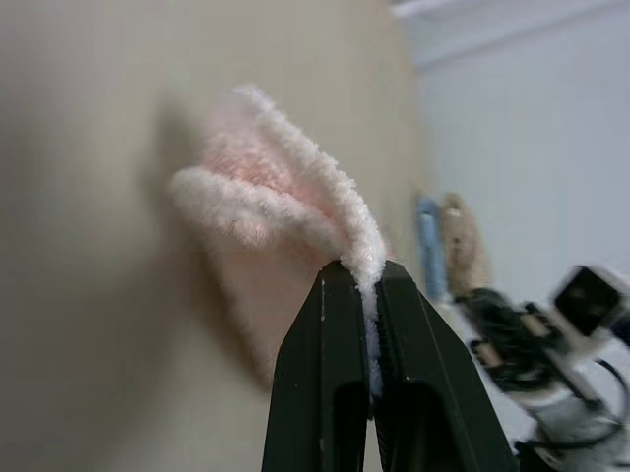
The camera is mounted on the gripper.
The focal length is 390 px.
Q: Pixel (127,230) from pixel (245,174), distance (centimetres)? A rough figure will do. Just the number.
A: 5
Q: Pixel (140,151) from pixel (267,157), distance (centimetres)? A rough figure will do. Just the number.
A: 7
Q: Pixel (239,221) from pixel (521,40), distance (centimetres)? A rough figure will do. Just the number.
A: 103
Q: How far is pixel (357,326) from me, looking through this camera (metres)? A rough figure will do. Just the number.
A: 0.07
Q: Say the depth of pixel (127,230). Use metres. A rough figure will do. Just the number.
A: 0.13
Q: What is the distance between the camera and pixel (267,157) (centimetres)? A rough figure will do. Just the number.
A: 10
